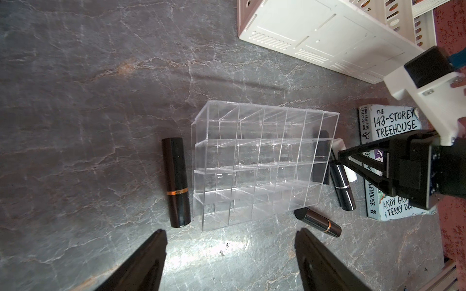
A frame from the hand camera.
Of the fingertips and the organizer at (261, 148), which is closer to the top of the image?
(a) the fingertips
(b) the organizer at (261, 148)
b
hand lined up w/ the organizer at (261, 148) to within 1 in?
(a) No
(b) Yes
a
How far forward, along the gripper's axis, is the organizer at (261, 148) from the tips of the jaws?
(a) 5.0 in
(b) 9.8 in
a
